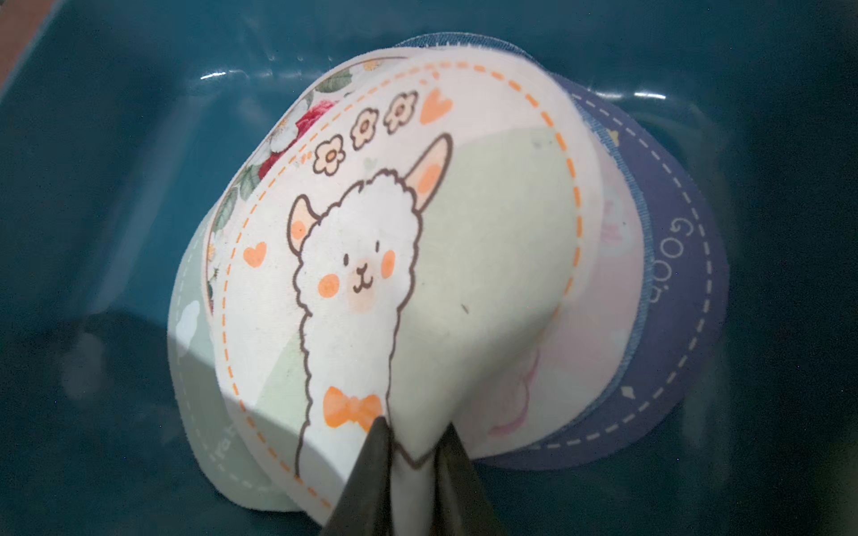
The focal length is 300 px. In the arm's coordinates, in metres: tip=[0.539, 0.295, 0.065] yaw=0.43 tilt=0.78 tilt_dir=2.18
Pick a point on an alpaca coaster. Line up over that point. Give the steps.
Alpaca coaster: at (371, 261)
Where the gripper would land: (417, 435)
Error right in the picture ≈ -0.018 m
Error up in the picture ≈ 0.054 m
Picture right, in the arm's axes = (cos(yaw), sin(yaw)) = (cos(0.43), sin(0.43)) = (0.909, 0.417)
Picture up, in the arm's axes = (-sin(yaw), cos(yaw)) = (-0.417, 0.909)
Move = error right * picture right + error up * picture up = -0.018 * (0.909, 0.417) + 0.054 * (-0.417, 0.909) = (-0.039, 0.042) m
Goal = tip + move = (0.539, 0.295) + (-0.039, 0.042) = (0.500, 0.337) m
Length of the move = sqrt((-0.039)^2 + 0.042^2) = 0.057 m
Already lined up (within 0.02 m)? 0.057 >= 0.02, so no
